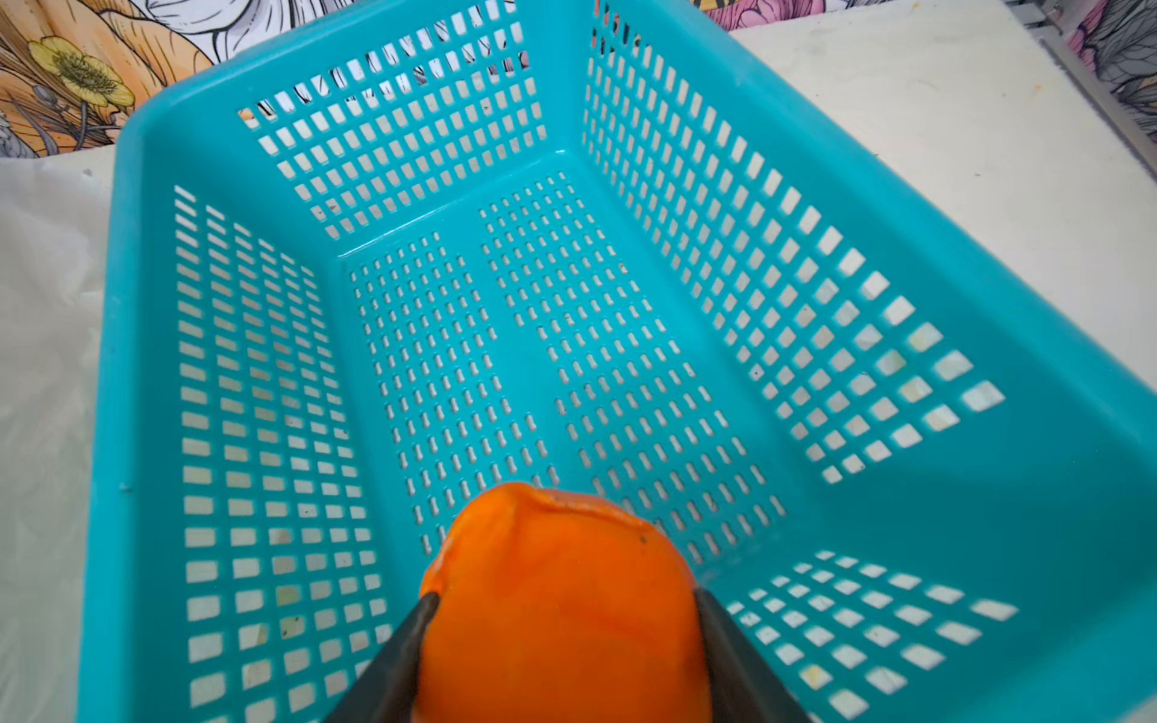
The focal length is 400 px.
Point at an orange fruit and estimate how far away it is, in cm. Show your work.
Position in the image: (563, 600)
Edges: (440, 602), (695, 602)
Apparent size = 695 - 440 = 255 px
True size ≈ 5.1 cm
Depth = focal length × true size / apparent size = 400 × 5.1 / 255 = 8.0 cm
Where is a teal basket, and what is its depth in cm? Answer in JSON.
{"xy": [627, 156], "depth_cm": 24.5}
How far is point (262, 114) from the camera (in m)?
0.229
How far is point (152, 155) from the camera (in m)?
0.202
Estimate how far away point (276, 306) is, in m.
0.227
